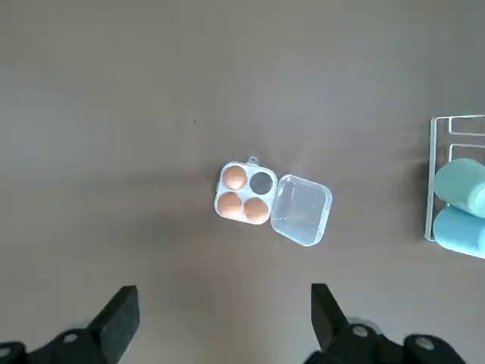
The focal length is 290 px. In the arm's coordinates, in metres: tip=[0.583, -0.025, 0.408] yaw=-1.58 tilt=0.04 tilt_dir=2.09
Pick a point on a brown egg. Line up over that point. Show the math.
Brown egg: at (235, 177)
Spot straight below the gripper: (247, 185)
Offset right in the picture ≈ -0.020 m
Offset up in the picture ≈ 0.015 m
Picture right, in the arm's axes = (cos(yaw), sin(yaw)) = (cos(-1.58), sin(-1.58)) = (-0.009, -1.000)
Picture up, in the arm's axes = (-sin(yaw), cos(yaw)) = (1.000, -0.009)
Move = offset right * picture right + offset up * picture up = -0.020 * (-0.009, -1.000) + 0.015 * (1.000, -0.009) = (0.015, 0.020) m
New position = tip + move = (0.583, -0.025) + (0.015, 0.020) = (0.598, -0.005) m
Distance to move = sqrt(0.015^2 + 0.020^2) = 0.025 m
Lined up already (within 0.02 m)? 0.025 >= 0.02, so no
